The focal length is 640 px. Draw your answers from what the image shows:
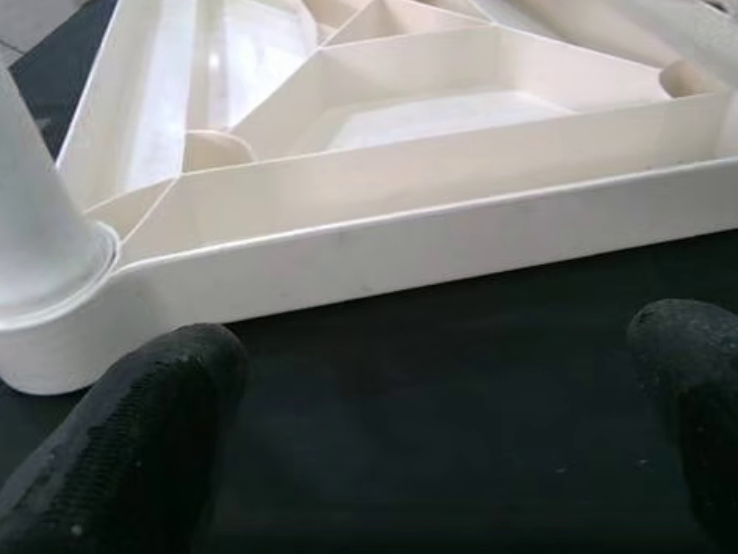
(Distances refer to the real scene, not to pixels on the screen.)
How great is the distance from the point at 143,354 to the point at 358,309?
12.9 centimetres

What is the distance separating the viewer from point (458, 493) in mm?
166

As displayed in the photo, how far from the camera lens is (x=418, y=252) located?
0.20 meters

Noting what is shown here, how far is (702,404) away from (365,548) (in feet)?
0.35

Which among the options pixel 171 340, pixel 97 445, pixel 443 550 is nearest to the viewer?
pixel 97 445

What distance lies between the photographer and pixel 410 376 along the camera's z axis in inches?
7.48

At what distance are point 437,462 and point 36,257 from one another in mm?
121

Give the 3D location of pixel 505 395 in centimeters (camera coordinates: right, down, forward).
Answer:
(3.9, 3.4, 18.3)

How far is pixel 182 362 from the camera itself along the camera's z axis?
8.3 cm

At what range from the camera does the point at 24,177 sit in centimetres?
16.9

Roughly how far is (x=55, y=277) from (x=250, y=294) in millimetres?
54

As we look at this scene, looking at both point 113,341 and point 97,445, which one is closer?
point 97,445

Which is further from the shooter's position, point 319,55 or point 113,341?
point 319,55

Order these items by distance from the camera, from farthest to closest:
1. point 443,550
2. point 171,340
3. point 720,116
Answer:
point 720,116, point 443,550, point 171,340

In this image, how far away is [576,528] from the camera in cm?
15.6

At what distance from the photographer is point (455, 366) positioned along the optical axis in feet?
0.63

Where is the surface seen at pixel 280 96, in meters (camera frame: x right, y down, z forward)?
(-0.037, -0.076, 0.268)

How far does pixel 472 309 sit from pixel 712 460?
0.428 ft

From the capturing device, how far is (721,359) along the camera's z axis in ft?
0.25

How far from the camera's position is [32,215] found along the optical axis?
0.17 metres

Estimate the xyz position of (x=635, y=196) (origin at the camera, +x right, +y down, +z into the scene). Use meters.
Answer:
(0.084, -0.026, 0.198)

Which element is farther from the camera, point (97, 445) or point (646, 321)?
point (646, 321)
